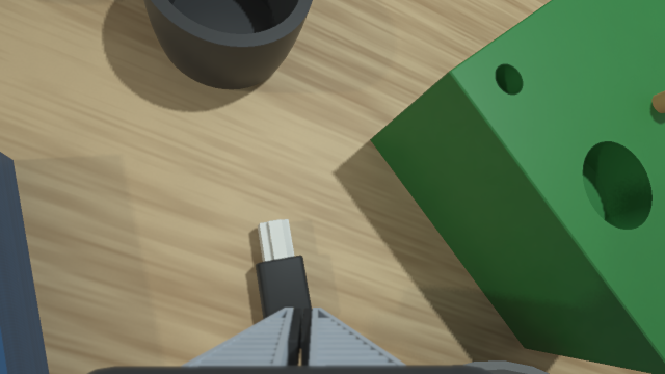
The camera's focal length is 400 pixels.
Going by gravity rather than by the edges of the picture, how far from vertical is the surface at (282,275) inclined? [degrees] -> 90
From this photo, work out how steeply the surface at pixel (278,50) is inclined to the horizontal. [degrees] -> 88
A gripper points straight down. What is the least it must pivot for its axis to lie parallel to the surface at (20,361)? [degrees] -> 0
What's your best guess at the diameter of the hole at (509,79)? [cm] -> 1.1
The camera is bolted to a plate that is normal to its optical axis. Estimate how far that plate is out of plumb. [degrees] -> 68
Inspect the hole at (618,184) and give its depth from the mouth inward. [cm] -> 1.8
